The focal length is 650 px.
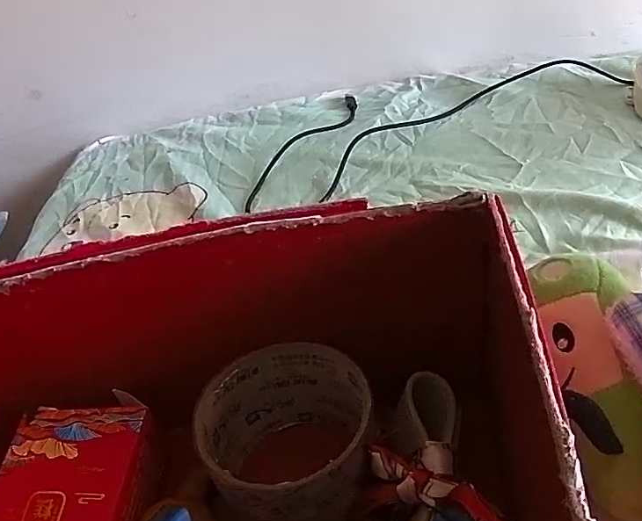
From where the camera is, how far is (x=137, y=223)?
0.535 metres

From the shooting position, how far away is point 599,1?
58.4 centimetres

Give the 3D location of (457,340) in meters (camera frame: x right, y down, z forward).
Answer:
(0.065, 0.037, 0.305)

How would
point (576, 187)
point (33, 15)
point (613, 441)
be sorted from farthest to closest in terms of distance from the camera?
point (33, 15) → point (576, 187) → point (613, 441)

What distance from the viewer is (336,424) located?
0.334m

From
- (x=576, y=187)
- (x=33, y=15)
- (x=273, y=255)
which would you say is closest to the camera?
(x=273, y=255)

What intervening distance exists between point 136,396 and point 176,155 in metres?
0.329

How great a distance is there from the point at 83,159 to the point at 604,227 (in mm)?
512

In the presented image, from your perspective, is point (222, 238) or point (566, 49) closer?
point (222, 238)

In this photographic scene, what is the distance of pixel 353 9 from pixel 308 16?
1.72 inches

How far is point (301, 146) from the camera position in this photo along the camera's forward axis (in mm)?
582

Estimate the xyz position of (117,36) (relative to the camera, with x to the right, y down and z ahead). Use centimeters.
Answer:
(-20.3, -23.3, 61.8)

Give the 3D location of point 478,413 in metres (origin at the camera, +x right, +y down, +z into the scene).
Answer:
(0.079, 0.074, 0.312)

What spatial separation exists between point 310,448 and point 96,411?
0.370 feet

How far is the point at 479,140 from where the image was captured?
0.538 m

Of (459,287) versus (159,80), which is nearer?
(459,287)

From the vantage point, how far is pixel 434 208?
0.261 metres

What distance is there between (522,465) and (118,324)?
0.195 meters

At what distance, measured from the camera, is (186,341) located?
1.019 ft

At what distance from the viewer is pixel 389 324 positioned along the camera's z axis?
0.989ft

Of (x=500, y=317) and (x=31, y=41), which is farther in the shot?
(x=31, y=41)

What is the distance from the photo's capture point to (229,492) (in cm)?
26.1

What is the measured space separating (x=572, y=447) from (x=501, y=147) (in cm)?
39.9
